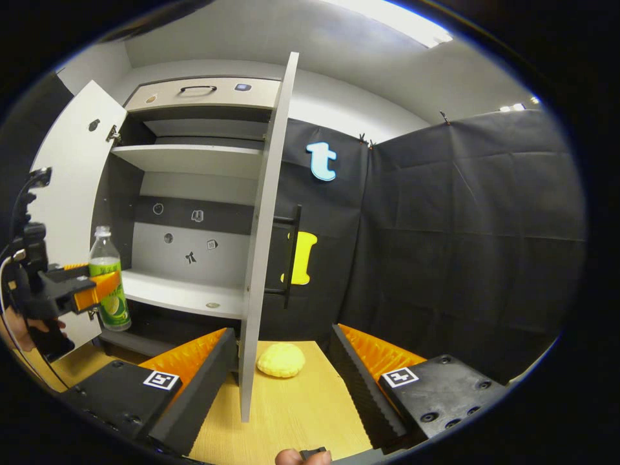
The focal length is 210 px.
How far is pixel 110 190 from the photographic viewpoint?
0.389 meters

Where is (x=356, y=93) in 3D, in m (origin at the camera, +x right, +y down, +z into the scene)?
(0.489, -1.447, 1.467)

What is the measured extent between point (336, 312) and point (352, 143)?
4.033 feet

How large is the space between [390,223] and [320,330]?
83.1 centimetres

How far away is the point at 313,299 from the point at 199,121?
1130 millimetres

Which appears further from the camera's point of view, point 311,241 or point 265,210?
point 311,241

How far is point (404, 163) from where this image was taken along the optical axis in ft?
3.245

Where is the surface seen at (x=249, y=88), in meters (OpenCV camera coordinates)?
(-0.153, -0.479, 0.444)

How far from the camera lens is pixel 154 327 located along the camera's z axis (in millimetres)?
505

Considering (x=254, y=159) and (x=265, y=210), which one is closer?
(x=265, y=210)

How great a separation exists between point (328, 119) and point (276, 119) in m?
1.304

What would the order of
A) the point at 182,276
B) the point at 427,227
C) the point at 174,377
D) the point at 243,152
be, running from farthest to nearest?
the point at 427,227 → the point at 182,276 → the point at 243,152 → the point at 174,377

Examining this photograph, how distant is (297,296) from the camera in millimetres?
1108

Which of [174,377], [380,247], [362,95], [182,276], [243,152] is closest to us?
[174,377]

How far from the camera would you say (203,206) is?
26.53 inches

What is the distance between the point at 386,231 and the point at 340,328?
0.992 metres

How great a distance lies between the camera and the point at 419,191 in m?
0.894

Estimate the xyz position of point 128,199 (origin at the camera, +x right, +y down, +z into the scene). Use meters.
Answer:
(-0.632, -0.141, 0.513)

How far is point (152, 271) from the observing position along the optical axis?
0.610 m

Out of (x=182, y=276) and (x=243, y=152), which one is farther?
(x=182, y=276)

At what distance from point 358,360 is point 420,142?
46.36 inches

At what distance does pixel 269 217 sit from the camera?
0.213 m

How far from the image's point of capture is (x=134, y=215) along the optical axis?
1.875ft
